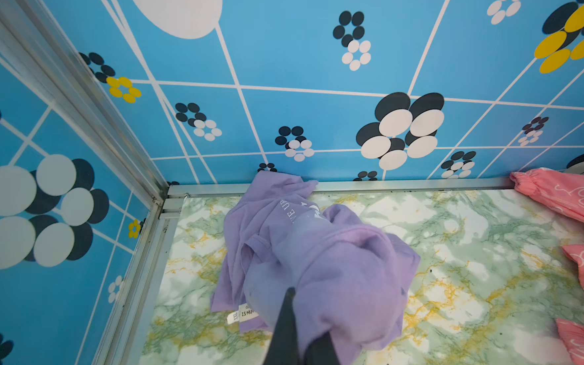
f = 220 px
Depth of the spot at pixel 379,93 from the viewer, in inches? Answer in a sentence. The camera is separated from the spot at pixel 379,93 by 12.8 in.
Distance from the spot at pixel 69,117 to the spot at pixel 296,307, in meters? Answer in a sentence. Measured in 3D, the distance from the spot at pixel 296,307 to the spot at pixel 69,117 is 0.367 m.
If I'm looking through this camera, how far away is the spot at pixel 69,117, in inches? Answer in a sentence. From the lens, the spot at pixel 69,117 is about 11.2 in away.
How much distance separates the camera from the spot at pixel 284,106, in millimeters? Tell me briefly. The spot at pixel 284,106 sits 335 mm from the camera.
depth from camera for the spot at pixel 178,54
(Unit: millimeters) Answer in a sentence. In this image, the depth of the spot at pixel 178,54 is roughly 269 mm.
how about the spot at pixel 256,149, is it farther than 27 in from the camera no
